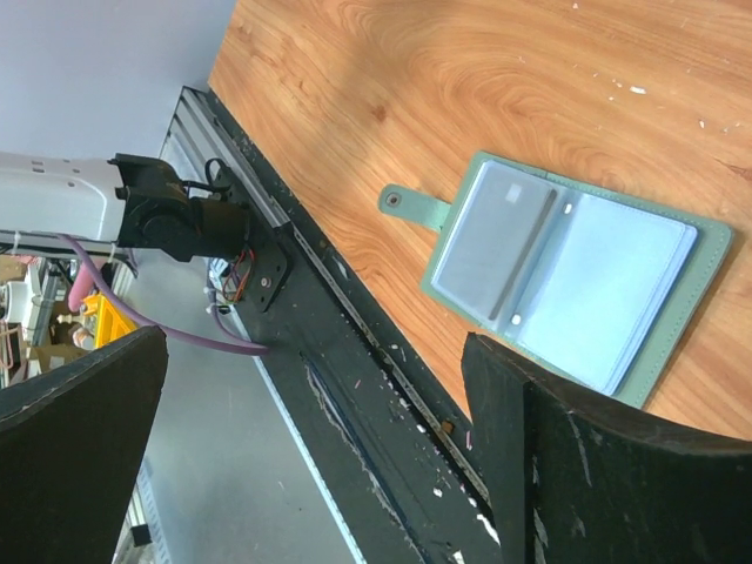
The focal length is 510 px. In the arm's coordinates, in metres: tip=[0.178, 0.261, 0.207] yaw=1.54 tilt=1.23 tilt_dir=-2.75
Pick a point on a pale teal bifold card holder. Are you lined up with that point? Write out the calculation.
Pale teal bifold card holder: at (570, 264)
Where the gripper would land if lowered straight down: (586, 346)
Offset right in the picture ≈ -0.005 m
Offset up in the picture ≈ 0.045 m
Picture right, in the arm's axes = (cos(yaw), sin(yaw)) = (cos(1.54), sin(1.54)) = (0.031, 1.000)
Picture up, in the arm's axes = (-sin(yaw), cos(yaw)) = (-1.000, 0.031)
Move = offset right × picture right + offset up × picture up = -0.005 × (0.031, 1.000) + 0.045 × (-1.000, 0.031) = (-0.045, -0.004) m
New position = tip + move = (0.178, 0.261) + (-0.045, -0.004) = (0.133, 0.257) m
Distance to move = √((-0.045)² + (-0.004)²) = 0.045 m
Lined up (within 0.02 m)? 0.045 ≥ 0.02, so no
